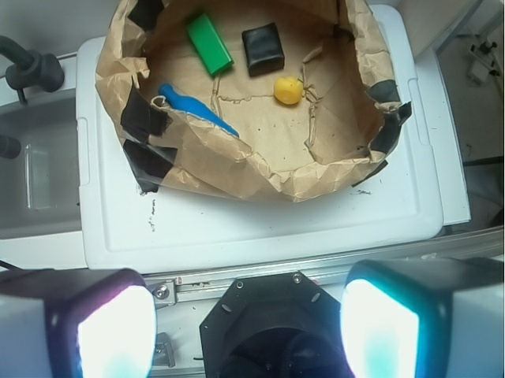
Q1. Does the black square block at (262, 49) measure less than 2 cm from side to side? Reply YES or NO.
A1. NO.

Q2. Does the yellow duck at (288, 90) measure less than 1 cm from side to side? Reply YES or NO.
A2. NO.

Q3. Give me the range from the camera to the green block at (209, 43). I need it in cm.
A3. 28.5 cm.

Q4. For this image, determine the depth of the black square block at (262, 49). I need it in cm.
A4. Estimated at 28.3 cm.

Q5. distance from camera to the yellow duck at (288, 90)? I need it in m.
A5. That's 0.275 m.

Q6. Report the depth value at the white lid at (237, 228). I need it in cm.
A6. Estimated at 28.8 cm.

